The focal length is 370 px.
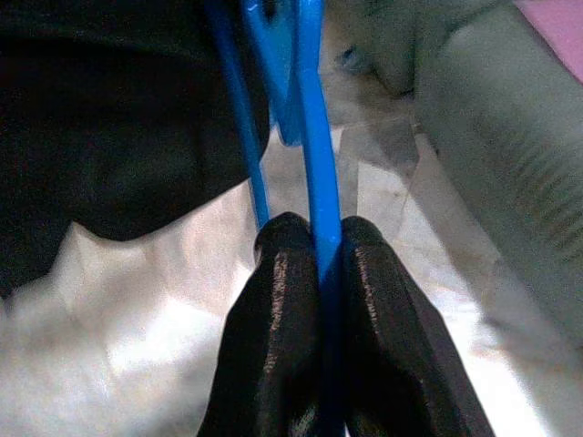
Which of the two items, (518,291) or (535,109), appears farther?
(518,291)

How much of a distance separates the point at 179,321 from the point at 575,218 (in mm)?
764

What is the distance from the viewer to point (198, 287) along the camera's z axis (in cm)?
87.4

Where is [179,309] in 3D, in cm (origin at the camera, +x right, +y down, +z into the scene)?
(-26.1, 22.1, 85.2)

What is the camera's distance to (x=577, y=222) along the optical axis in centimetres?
49.1

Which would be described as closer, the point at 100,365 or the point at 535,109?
the point at 535,109

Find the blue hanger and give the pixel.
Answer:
[310,137]

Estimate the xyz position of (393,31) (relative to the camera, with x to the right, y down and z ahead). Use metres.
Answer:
(0.250, -0.454, 0.904)

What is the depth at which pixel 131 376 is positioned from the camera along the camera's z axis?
0.800m

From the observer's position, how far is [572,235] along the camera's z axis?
0.502 metres

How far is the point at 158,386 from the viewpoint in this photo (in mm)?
782

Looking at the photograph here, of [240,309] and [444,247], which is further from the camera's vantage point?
[444,247]

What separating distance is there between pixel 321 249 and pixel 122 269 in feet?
3.161

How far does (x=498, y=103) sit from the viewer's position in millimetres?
577

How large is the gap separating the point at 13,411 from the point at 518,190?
3.614 feet

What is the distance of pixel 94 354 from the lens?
83.5 centimetres

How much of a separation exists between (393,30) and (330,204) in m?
0.962

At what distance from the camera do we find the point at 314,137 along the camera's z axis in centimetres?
9.0
